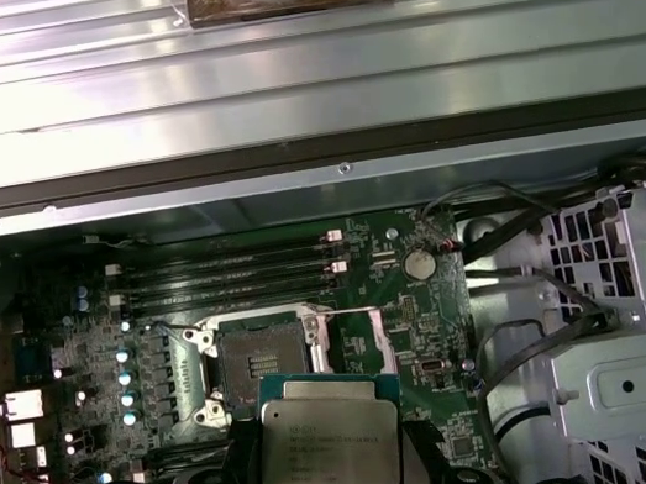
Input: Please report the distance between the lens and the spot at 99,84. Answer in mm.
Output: Looks like 368 mm.
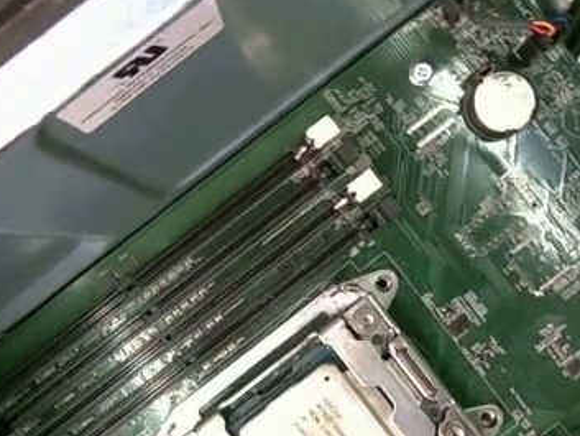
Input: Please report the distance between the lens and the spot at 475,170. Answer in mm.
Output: Looks like 215 mm.
